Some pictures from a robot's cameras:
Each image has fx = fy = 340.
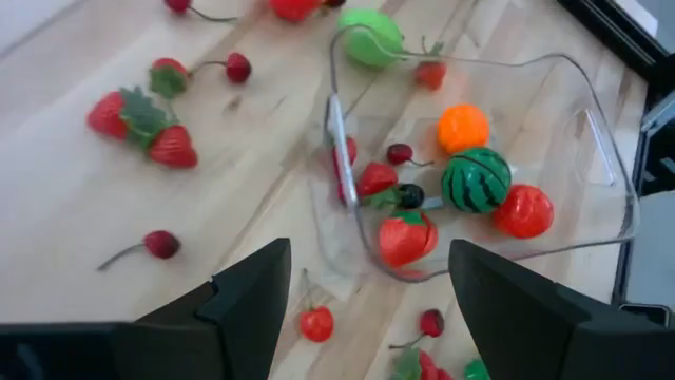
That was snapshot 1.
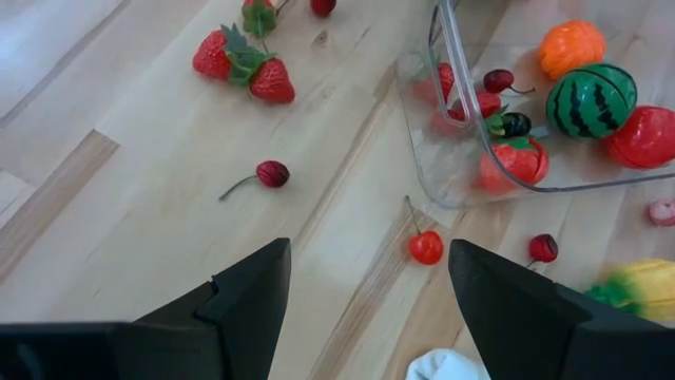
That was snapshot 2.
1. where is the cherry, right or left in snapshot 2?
Right
